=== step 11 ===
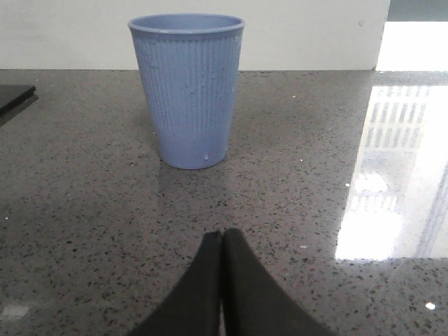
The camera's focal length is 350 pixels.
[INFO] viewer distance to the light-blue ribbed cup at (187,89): 23.8cm.
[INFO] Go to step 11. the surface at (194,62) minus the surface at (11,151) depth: -8.1cm.
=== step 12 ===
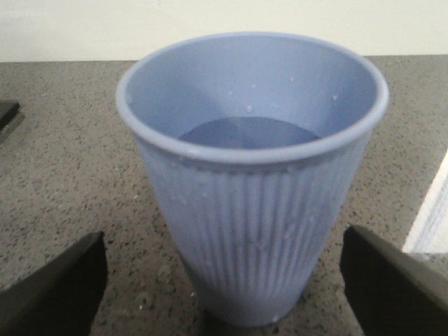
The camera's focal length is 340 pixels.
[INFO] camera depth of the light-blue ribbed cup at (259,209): 9.1cm.
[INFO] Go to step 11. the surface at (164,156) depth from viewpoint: 28.5cm.
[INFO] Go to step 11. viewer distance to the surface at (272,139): 33.1cm.
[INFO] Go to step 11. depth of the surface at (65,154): 30.2cm.
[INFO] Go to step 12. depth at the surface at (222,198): 8.9cm.
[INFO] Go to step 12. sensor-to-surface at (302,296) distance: 16.5cm.
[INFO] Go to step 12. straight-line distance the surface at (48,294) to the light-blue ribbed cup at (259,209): 5.4cm.
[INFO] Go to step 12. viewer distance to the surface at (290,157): 7.8cm.
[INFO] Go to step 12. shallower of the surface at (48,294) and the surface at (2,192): The surface at (48,294).
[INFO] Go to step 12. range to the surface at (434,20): 34.9cm.
